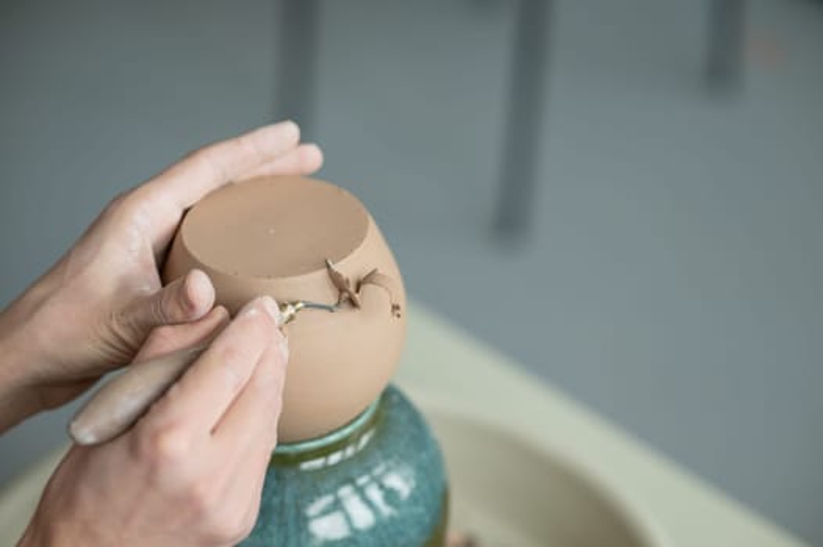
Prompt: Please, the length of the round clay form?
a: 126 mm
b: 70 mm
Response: a

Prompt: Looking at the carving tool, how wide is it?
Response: 19 mm.

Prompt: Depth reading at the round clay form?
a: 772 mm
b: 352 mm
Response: a

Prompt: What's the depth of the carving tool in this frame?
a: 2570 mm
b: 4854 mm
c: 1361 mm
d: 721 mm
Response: d

